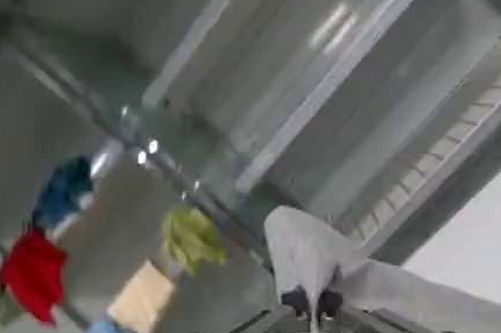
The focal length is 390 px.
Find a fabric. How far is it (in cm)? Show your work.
Position in the image: (34, 262)
Opposite edges: (12, 249), (62, 296)
Size in the image = √((62 - 12)² + (296 - 249)²) = 69 px
Real size ≈ 20.7 cm
Depth = focal length · real size / size in the image = 390 · 20.7 / 69 = 117.0 cm
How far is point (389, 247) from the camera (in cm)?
138.8
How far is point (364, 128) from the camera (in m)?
1.33
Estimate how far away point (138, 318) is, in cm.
114.7
